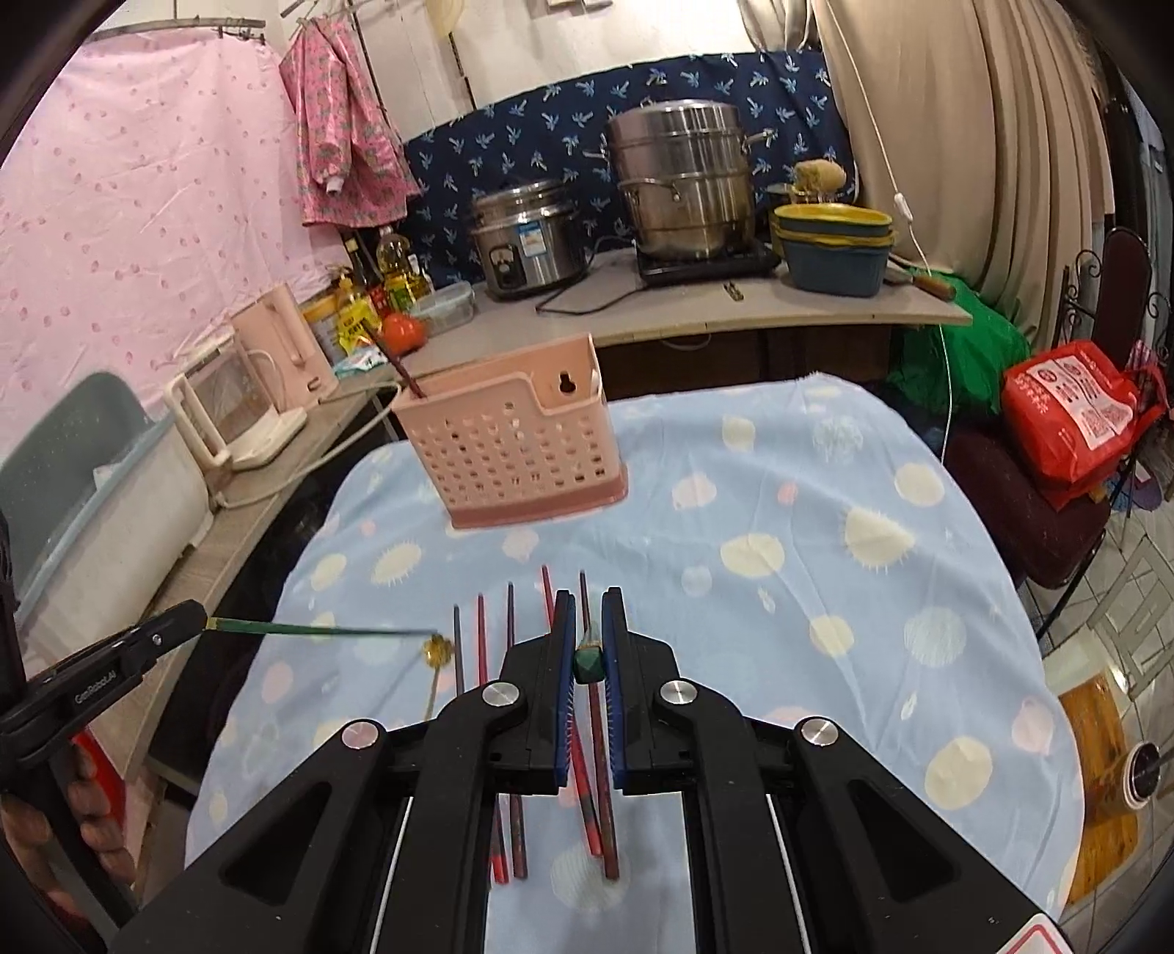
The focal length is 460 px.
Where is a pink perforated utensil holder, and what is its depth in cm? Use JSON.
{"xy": [511, 435], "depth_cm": 38.8}
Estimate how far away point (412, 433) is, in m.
0.399
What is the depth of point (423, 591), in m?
0.400
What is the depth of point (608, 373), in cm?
84.9
